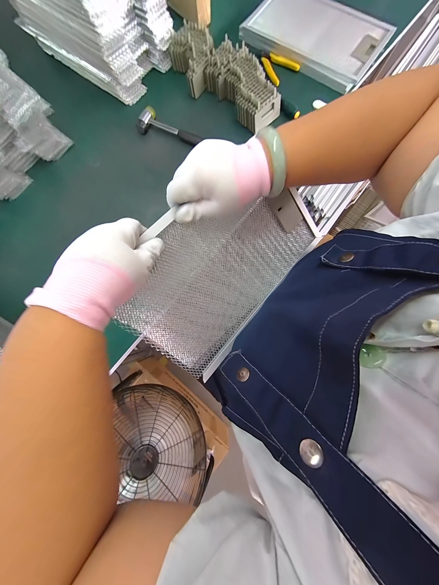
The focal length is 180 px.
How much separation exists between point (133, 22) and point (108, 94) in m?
0.150

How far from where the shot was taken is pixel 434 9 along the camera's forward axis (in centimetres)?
58.3

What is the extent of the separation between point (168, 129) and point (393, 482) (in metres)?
0.641

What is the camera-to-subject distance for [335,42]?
520 millimetres

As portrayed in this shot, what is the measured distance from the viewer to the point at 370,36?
45.1 centimetres

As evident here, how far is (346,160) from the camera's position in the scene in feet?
0.722

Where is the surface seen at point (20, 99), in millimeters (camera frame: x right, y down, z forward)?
(-375, -364, 349)

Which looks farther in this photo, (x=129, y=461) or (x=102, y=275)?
(x=129, y=461)

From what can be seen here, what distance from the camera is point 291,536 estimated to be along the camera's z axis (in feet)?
0.339

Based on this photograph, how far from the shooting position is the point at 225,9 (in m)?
0.685

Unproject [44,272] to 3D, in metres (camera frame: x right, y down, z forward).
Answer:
(-0.433, -0.049, 0.459)

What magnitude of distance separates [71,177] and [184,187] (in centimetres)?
45.7

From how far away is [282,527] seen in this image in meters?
0.107

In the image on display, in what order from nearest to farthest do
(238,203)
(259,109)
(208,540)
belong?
(208,540), (238,203), (259,109)

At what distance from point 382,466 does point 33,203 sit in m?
0.730

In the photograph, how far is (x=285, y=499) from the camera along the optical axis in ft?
0.392

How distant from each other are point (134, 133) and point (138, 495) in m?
0.969

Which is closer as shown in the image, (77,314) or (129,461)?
(77,314)

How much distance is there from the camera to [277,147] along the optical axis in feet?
0.662

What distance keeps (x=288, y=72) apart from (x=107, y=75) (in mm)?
444

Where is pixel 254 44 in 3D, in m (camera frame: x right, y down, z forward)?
(0.093, -0.653, 0.488)

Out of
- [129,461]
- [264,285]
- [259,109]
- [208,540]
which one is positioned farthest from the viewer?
[129,461]

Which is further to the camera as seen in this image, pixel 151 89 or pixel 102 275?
pixel 151 89
